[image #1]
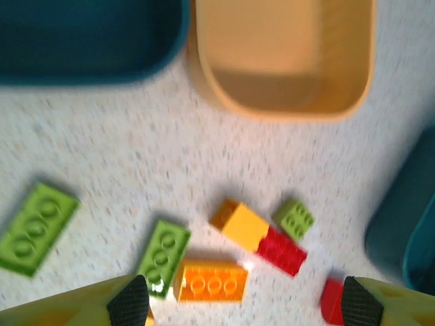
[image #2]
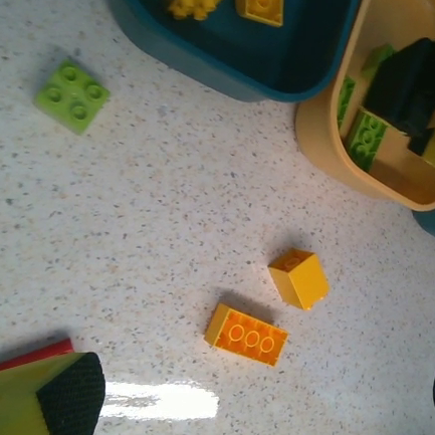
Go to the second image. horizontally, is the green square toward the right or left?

left

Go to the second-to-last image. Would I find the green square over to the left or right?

right

